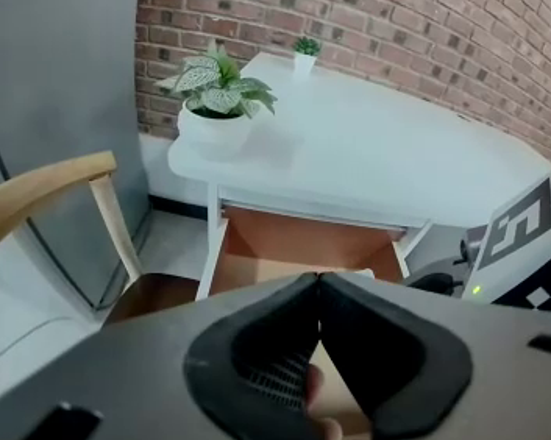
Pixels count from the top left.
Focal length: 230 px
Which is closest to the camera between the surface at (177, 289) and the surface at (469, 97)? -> the surface at (177, 289)
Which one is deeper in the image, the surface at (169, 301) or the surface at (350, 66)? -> the surface at (350, 66)
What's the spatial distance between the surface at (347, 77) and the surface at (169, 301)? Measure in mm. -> 733 mm
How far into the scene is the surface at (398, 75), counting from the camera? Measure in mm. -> 612 mm
